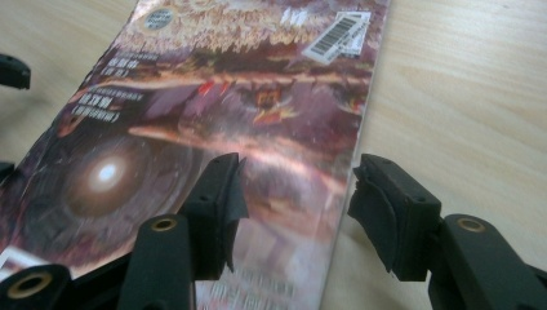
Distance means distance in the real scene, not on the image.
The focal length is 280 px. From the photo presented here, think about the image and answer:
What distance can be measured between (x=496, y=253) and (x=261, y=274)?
0.077 metres

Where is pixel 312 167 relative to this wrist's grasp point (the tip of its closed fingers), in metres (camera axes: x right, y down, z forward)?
(0.009, -0.001, 0.013)

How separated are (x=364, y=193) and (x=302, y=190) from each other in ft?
0.119

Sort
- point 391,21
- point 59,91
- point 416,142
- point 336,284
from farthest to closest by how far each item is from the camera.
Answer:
point 59,91, point 391,21, point 416,142, point 336,284

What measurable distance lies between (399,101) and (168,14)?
184 mm

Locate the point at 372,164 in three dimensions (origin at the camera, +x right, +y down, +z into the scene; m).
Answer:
(0.032, 0.003, 0.089)

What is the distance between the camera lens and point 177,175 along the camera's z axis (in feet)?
0.459

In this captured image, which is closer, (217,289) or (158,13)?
(217,289)

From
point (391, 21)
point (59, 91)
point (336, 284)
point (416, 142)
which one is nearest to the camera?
point (336, 284)

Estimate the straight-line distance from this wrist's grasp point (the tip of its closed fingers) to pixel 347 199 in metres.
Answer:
0.027

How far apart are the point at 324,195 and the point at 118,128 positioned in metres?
0.127

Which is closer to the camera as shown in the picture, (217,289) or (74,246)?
(217,289)

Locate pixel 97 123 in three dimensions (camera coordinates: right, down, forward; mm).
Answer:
(-108, -19, 172)

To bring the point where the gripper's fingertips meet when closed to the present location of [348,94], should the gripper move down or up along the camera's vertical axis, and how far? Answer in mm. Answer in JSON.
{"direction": "up", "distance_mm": 37}

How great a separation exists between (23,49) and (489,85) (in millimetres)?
353

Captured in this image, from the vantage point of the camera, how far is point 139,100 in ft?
0.569

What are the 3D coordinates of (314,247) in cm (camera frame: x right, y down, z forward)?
(1.6, 3.6, 10.9)

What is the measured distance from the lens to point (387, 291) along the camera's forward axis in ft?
0.336

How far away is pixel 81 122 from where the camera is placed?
0.575 feet

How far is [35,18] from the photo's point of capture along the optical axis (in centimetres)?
27.4

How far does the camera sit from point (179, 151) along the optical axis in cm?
14.7

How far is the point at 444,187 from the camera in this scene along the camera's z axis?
0.116 meters

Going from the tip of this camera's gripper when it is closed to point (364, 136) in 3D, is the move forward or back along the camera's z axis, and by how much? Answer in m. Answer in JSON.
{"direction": "forward", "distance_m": 0.022}

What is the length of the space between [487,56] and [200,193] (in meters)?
0.157

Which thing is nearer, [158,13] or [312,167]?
[312,167]

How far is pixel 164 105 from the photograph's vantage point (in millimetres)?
166

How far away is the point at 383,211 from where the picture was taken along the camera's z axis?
79 millimetres
